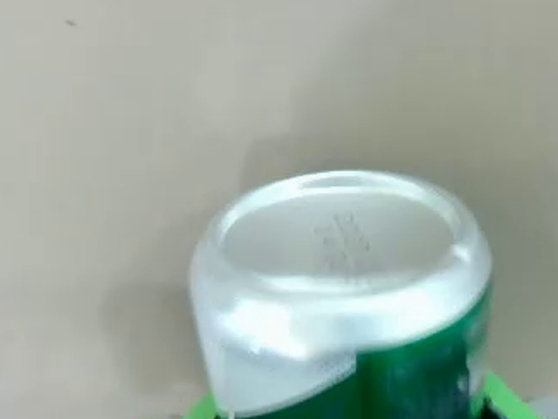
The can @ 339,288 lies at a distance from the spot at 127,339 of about 3 inches.
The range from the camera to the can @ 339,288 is 4 inches.
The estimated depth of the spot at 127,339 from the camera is 6 inches.
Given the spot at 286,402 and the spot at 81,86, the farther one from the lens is the spot at 81,86.
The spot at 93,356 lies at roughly 6 inches from the camera.
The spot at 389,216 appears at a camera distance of 4 inches.
